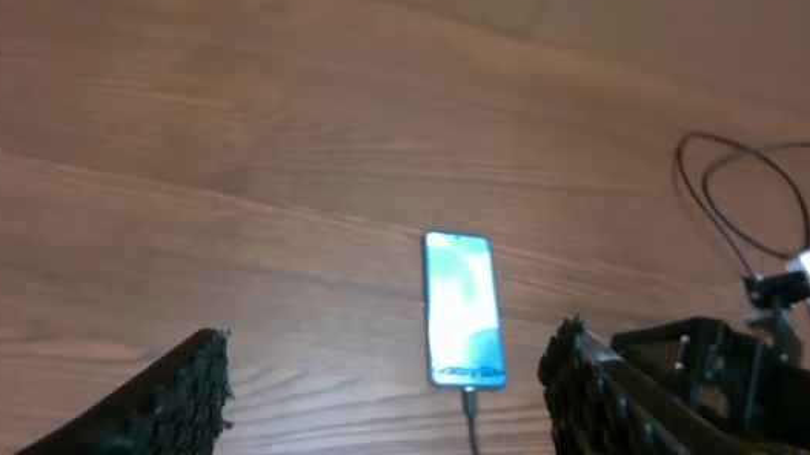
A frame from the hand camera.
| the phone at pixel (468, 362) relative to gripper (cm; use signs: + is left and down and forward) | [-9.2, +29.4, +28.0] |
